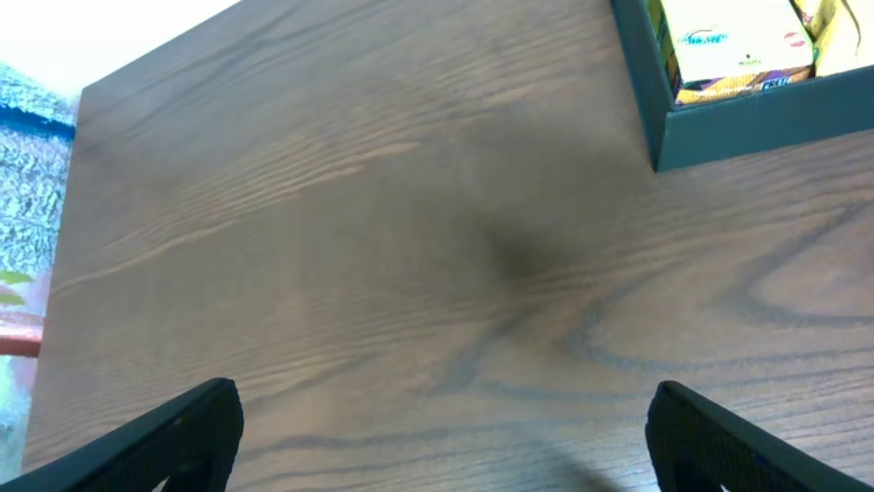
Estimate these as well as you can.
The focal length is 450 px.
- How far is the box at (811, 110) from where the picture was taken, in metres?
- The depth of the box at (811, 110) is 0.278 meters.
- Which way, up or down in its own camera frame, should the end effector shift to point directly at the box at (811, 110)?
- To be aimed dead at the box at (811, 110), I should move in my camera view up.
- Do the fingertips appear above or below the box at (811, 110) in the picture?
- In the picture, the fingertips are below the box at (811, 110).
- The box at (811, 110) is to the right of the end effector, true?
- yes
